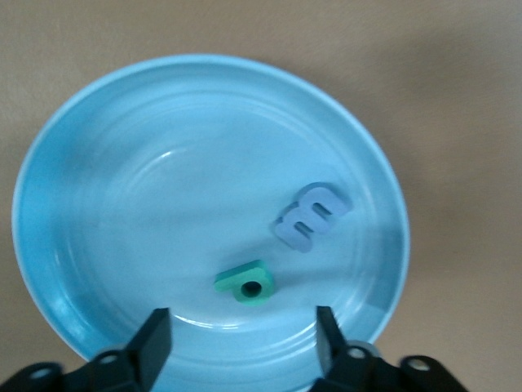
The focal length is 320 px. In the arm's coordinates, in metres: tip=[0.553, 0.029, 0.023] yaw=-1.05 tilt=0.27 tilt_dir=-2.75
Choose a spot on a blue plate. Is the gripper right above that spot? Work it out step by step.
Blue plate: pixel (98, 147)
Where the gripper would land: (247, 294)
Error right in the image ~ -0.071 m
Error up in the image ~ 0.087 m
Image right, in the arm's axes = (cos(yaw), sin(yaw)) = (cos(-1.05), sin(-1.05)) = (0.498, -0.867)
Image up, in the arm's axes = (-sin(yaw), cos(yaw)) = (0.867, 0.498)
Move = error right * image right + error up * image up = -0.071 * (0.498, -0.867) + 0.087 * (0.867, 0.498) = (0.040, 0.105) m
Goal = tip + move = (0.553, 0.029) + (0.040, 0.105) = (0.593, 0.134) m
Distance to move = sqrt(0.040**2 + 0.105**2) = 0.112 m
Lined up (within 0.02 m)? 0.112 >= 0.02, so no
